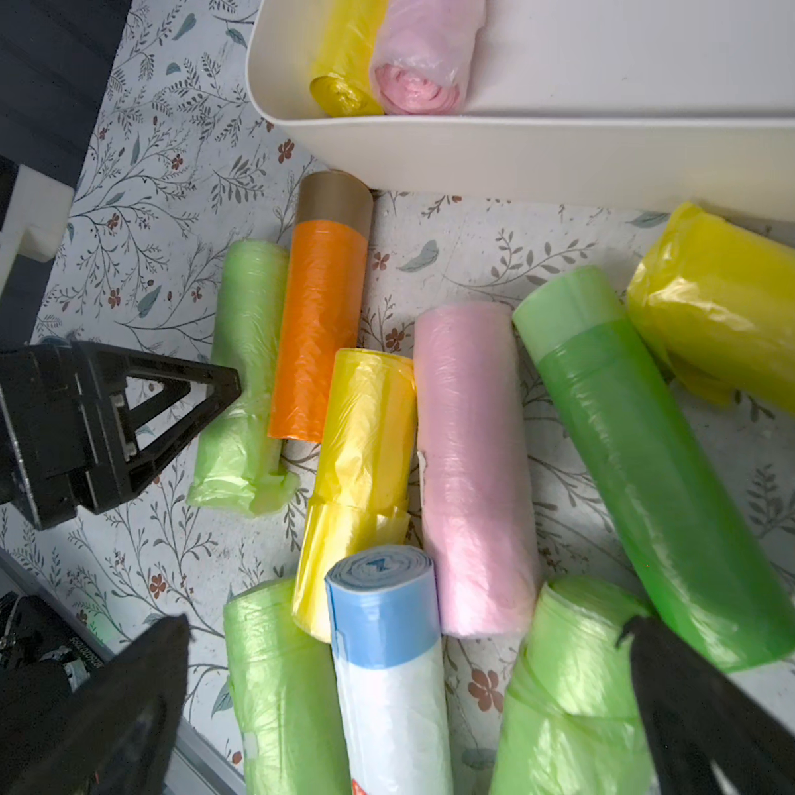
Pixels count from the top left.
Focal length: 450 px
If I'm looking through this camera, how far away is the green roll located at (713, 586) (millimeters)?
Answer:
151 mm
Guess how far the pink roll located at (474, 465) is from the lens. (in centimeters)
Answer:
18.8 cm
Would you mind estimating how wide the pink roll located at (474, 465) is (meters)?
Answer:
0.048 m
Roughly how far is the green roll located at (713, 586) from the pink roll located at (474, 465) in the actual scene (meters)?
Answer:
0.091 m
